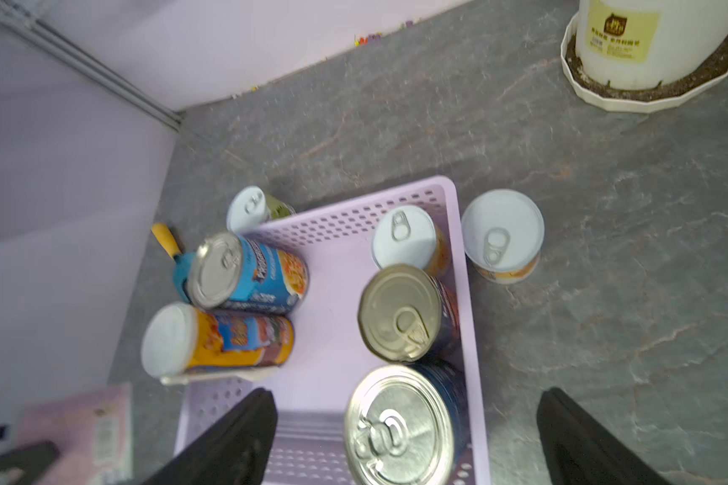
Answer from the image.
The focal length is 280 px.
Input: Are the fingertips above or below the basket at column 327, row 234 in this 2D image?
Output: below
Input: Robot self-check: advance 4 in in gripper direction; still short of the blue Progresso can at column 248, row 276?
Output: yes
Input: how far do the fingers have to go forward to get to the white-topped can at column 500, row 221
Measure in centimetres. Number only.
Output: 18.7
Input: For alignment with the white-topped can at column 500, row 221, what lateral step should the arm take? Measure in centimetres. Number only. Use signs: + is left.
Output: -9.1
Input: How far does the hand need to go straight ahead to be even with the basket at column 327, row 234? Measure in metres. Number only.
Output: 0.278
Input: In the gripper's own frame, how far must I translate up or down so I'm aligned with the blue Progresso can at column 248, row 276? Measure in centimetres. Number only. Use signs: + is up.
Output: -8.0
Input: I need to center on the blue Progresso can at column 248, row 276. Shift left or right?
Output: left
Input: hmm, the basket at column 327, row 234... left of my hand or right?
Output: left
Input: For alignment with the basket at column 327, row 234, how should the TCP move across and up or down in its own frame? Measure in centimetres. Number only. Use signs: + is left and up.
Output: 10.2, -6.5
